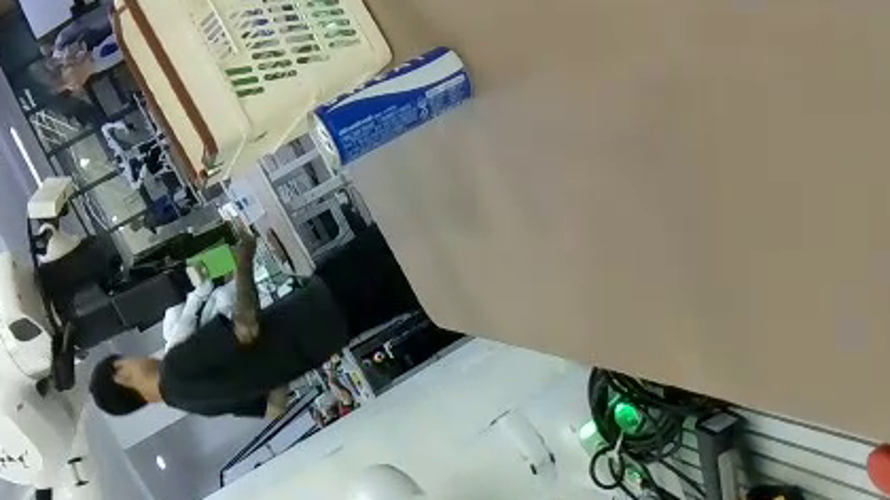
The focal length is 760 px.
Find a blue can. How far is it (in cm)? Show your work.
Pixel: (393, 104)
Opposite edges: (382, 78), (410, 130)
Size in the image = √((410 − 382)² + (130 − 78)²) = 59 px
Real size ≈ 4.8 cm
Depth = focal length × real size / size in the image = 760 × 4.8 / 59 = 61.8 cm
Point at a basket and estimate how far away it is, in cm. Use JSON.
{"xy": [244, 9], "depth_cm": 67.3}
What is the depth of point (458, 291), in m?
0.93
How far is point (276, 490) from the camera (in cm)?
196.1
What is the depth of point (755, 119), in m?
0.34
